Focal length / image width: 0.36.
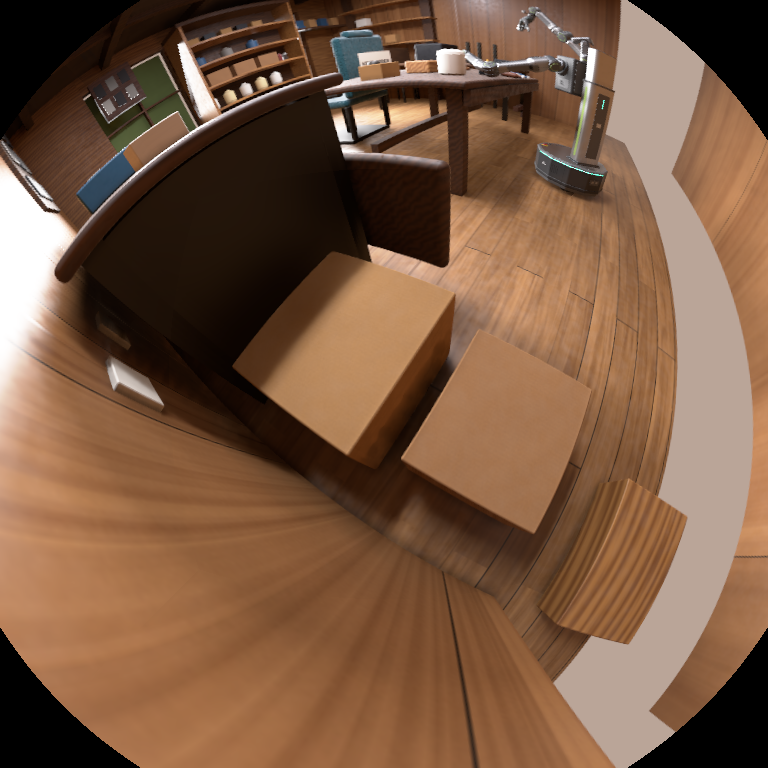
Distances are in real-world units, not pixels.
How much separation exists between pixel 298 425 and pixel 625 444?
4.163 feet

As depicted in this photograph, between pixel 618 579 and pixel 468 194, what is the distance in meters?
2.051

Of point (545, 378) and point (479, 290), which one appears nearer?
point (545, 378)

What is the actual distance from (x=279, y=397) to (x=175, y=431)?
0.902ft

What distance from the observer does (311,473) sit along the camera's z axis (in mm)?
904

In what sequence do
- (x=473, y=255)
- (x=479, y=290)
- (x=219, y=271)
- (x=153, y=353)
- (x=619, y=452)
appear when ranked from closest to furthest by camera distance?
(x=219, y=271) → (x=619, y=452) → (x=153, y=353) → (x=479, y=290) → (x=473, y=255)

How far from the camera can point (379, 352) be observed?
0.654m

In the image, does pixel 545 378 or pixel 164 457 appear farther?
pixel 545 378

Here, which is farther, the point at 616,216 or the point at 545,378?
the point at 616,216

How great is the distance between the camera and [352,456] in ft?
1.952

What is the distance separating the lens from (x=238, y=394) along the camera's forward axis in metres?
1.079

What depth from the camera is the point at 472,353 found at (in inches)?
27.69

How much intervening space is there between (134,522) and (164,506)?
0.213 feet

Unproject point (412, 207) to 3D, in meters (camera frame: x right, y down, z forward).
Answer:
(0.097, -0.603, 0.799)

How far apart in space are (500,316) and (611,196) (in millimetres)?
1967

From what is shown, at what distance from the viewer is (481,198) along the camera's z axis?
138.6 centimetres

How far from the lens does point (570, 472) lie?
0.759 m

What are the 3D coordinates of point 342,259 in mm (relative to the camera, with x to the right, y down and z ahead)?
(-133, -399, 810)

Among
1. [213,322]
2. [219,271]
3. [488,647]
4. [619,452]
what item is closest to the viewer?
[488,647]

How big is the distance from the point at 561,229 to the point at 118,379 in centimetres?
198.9

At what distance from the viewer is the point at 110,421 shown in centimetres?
25.2

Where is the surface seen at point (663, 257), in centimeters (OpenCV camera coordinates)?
(196.0, -88.7, 104.2)

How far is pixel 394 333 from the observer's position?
0.669 metres
